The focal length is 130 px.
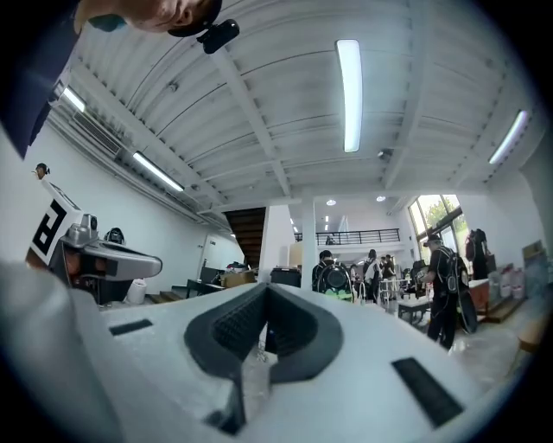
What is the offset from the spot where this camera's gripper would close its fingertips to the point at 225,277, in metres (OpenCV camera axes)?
(-0.850, 1.050, 2.225)

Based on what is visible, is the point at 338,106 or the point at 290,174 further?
the point at 290,174

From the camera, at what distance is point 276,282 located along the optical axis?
7.269ft

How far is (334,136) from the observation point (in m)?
1.451

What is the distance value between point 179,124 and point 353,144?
2.294 meters

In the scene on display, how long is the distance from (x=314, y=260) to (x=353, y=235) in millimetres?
5727

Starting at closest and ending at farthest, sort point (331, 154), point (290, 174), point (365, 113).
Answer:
point (365, 113) → point (331, 154) → point (290, 174)

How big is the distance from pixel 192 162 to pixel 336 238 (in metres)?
7.068

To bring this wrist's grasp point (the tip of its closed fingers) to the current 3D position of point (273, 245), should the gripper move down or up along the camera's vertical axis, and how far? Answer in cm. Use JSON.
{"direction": "down", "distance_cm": 51.1}

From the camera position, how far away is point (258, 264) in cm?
430.8

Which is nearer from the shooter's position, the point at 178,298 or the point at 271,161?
the point at 271,161

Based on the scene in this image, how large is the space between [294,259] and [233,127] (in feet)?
11.679

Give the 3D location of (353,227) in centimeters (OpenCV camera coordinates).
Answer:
(444.1, 41.0, 622.3)

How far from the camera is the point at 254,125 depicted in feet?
4.309

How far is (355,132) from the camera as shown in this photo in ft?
3.494

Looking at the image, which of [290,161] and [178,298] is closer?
[290,161]

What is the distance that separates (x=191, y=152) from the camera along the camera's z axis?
6.150 feet

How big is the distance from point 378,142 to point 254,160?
6.253ft

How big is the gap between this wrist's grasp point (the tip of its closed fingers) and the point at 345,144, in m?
1.680

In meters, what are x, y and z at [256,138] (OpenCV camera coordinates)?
(-0.196, -1.148, 1.636)

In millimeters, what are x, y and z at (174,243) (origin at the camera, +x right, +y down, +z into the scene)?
(-2752, 673, 3248)

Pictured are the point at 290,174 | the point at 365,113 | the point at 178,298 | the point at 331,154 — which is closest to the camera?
the point at 365,113

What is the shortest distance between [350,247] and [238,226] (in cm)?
551.4

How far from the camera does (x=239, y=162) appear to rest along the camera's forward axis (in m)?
2.073

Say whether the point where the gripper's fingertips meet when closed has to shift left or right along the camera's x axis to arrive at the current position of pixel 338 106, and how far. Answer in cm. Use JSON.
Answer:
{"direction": "right", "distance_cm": 77.2}

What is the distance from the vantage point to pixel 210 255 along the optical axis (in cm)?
451.4

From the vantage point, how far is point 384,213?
5.860m
